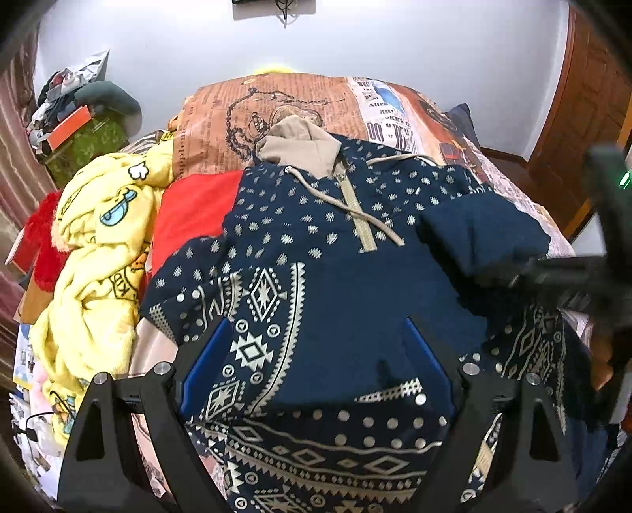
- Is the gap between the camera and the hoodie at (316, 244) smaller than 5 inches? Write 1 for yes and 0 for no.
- 0
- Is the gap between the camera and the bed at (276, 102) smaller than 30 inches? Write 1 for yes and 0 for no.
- 1
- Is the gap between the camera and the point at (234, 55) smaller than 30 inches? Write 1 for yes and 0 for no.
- 0
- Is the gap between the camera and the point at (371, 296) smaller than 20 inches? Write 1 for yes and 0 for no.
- 1
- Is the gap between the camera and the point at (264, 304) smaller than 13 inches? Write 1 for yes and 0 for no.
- 1
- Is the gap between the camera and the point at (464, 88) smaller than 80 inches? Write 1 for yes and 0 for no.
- 1
